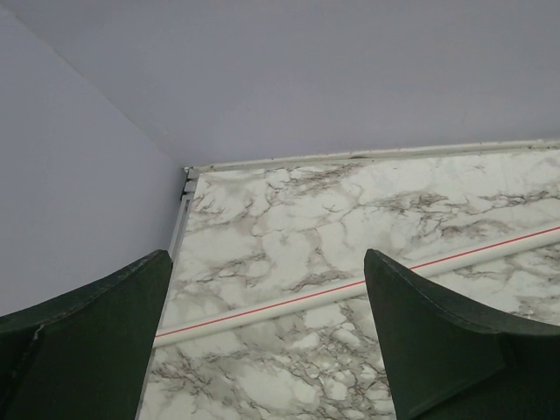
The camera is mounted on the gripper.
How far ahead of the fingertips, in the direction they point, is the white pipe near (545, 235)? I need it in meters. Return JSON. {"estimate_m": 0.176}
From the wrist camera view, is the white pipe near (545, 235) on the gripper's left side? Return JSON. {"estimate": false}
